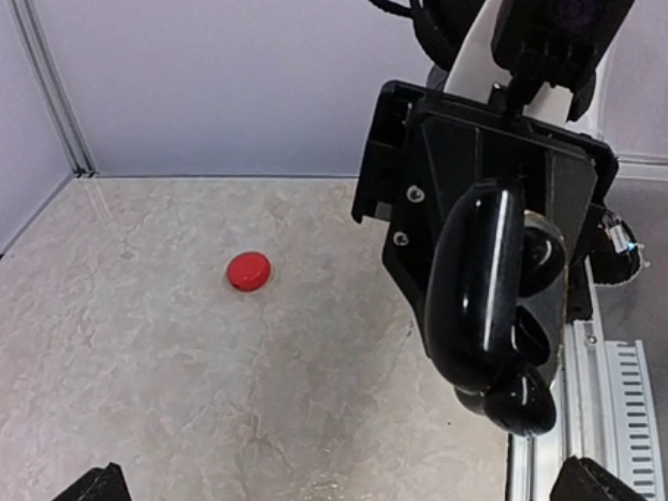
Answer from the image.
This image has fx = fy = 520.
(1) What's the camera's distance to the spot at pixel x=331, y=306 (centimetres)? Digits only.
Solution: 52.7
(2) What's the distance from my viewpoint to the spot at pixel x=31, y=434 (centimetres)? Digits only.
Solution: 44.0
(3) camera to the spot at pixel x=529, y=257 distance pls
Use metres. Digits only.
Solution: 0.121
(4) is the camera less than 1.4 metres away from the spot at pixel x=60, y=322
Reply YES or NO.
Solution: YES
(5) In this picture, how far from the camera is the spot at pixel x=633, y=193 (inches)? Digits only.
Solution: 23.4
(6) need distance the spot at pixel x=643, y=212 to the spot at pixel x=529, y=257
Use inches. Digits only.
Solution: 22.1
